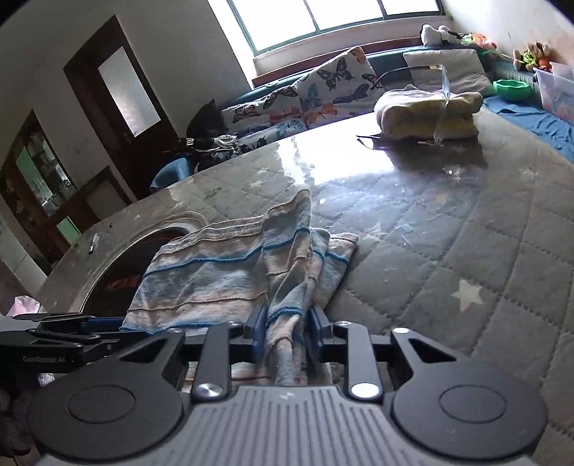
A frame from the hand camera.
If you stretched a string from the spot at pixel (498, 130) straight to the spot at pixel (189, 270), how long would it be?
[1] 296mm
[2] 432mm
=> 2
If you stretched a string from the spot at pixel (450, 144) straight to the spot at pixel (344, 250), how long would it be?
[1] 461mm
[2] 225mm
=> 2
If you stretched a string from the spot at pixel (288, 365) straight to the spot at pixel (356, 409), how long would it be?
[1] 120mm
[2] 381mm
[3] 67mm
[4] 214mm
=> 3
What distance is the spot at pixel (450, 144) from the camera at?
[1] 103mm
[2] 169mm
[3] 275mm
=> 3
Taking 600mm as the threshold, is the spot at pixel (189, 270) beyond it from the camera?
[1] Yes
[2] No
=> 2
Estimate the extra distance from the camera to the spot at pixel (498, 130) compared with the spot at pixel (356, 409).
[1] 720mm
[2] 213mm
[3] 391mm
=> 2
